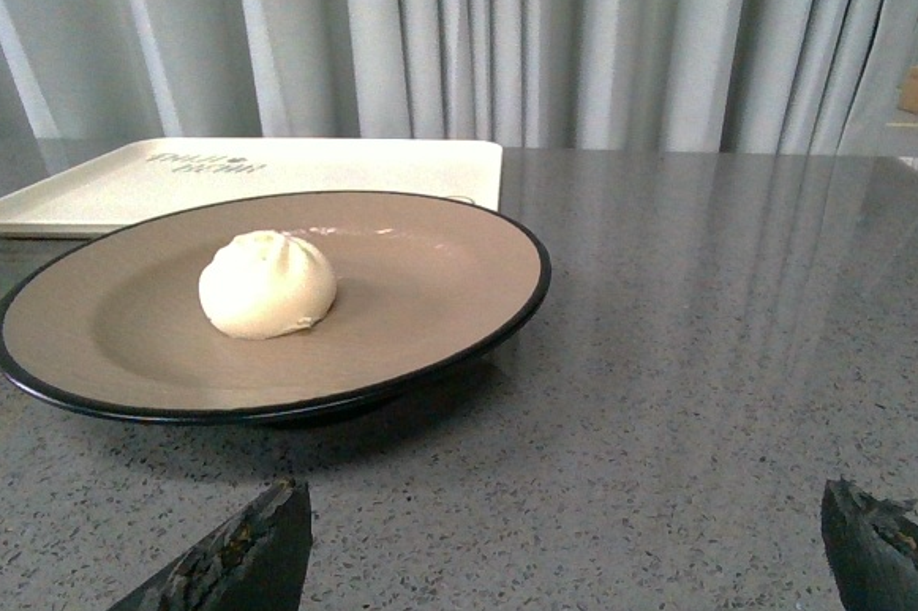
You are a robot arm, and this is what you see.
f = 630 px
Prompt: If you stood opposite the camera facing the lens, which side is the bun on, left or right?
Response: Right

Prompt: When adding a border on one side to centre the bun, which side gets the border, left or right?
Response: Left

